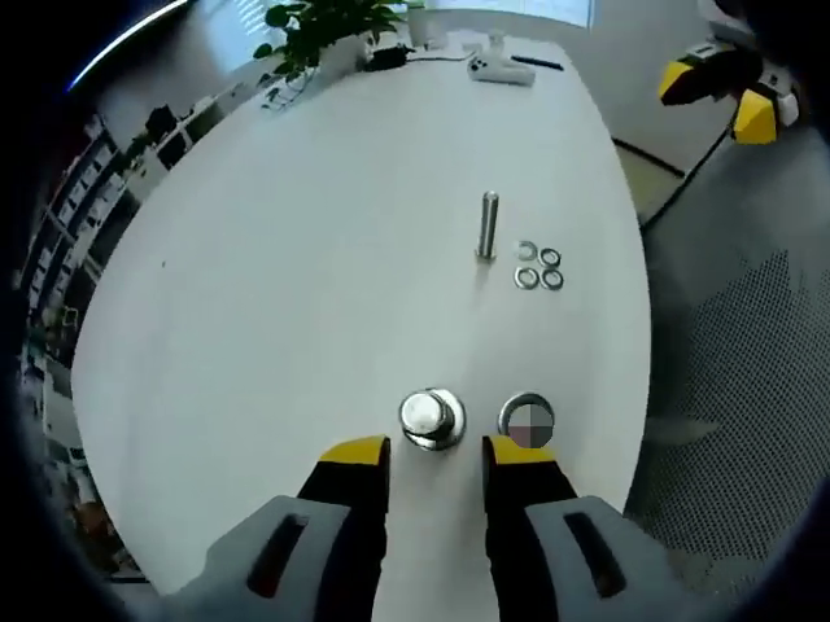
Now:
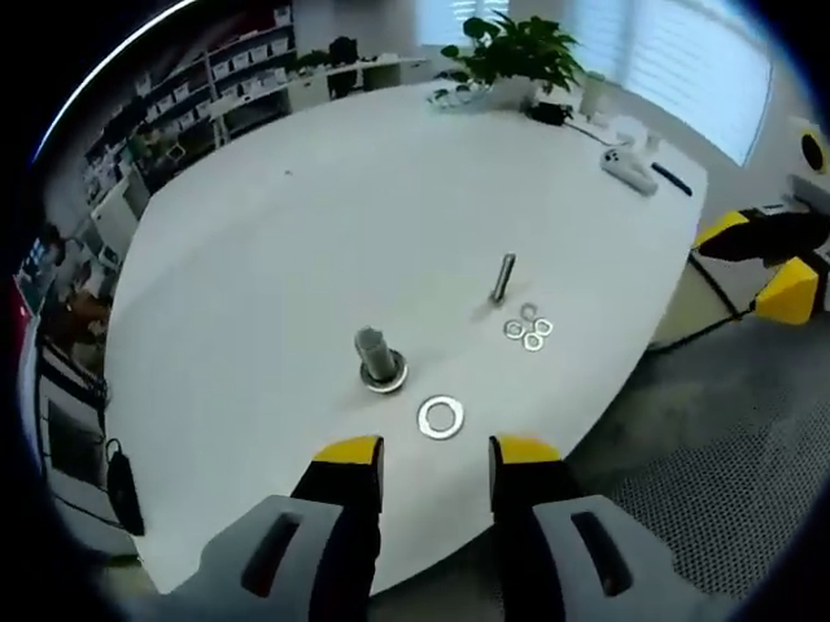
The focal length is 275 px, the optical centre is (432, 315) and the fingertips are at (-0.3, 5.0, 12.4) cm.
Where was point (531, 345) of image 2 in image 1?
[551, 283]
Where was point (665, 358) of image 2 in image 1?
[662, 224]
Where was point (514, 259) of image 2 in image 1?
[496, 200]
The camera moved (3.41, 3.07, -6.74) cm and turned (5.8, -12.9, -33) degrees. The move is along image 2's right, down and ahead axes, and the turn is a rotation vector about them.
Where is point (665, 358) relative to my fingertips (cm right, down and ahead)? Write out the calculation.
In image 1: (662, 224)
Lens distortion: too large to triangulate
Estimated depth ≈ 20.5 cm
Right of the camera ≈ 24.2 cm
Down from the camera ≈ 4.4 cm
Offset = (right, down, depth) - fingertips = (24.2, 4.4, 20.5) - (-0.3, 5.0, 12.4) = (24.5, -0.6, 8.1) cm
Between the fingers? no
